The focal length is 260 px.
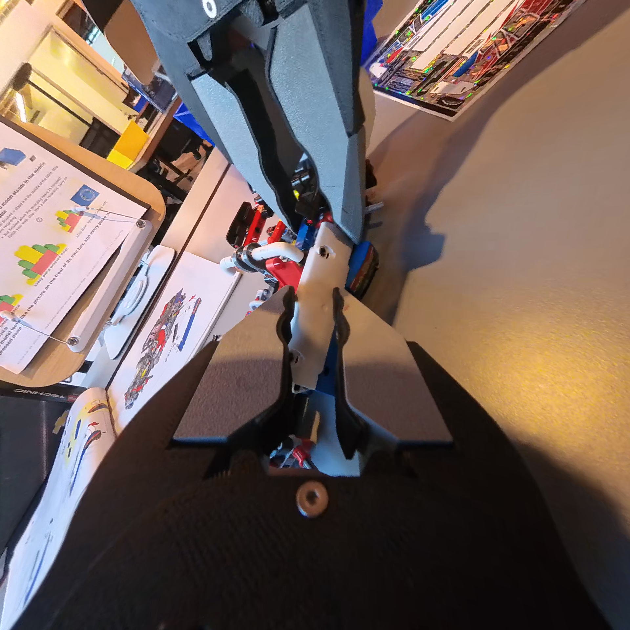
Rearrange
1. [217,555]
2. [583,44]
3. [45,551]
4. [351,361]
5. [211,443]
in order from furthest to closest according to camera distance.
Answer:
[45,551]
[583,44]
[351,361]
[211,443]
[217,555]

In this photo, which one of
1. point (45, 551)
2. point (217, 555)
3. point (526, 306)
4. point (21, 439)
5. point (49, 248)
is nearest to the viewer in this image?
point (217, 555)

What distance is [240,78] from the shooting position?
12.1cm

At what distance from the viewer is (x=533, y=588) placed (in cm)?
4.0

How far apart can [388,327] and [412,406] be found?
3.5 cm

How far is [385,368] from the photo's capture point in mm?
83

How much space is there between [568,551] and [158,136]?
76.19 inches

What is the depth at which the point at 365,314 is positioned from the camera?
10.9 cm

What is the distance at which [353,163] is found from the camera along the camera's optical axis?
0.402ft

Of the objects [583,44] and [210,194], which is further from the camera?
[210,194]

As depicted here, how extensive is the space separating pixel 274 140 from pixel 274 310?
100mm

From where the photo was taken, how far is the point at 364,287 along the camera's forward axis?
0.575ft

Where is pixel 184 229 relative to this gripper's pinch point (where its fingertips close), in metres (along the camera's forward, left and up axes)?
(0.357, 0.251, 0.149)

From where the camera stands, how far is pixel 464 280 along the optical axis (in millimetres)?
144

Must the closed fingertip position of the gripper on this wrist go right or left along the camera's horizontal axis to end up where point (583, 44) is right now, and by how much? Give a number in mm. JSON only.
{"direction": "right", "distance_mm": 157}

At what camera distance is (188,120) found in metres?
0.42

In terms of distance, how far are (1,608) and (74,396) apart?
268mm

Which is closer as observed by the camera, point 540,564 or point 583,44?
point 540,564

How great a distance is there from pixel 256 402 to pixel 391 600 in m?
0.05

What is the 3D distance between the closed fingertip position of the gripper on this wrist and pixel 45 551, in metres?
0.44

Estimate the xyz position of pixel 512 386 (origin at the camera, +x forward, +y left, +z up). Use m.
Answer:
(0.114, -0.085, -0.031)

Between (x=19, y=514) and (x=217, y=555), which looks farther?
(x=19, y=514)

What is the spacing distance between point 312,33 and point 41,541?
0.55 metres

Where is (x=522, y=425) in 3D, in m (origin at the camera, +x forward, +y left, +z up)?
(0.107, -0.084, -0.045)

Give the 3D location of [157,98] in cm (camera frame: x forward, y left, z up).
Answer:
(153.0, 90.9, 125.2)

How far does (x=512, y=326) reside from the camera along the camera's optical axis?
4.82 inches

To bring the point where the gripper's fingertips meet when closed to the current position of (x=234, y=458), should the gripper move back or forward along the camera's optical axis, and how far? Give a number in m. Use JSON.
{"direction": "back", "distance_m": 0.093}
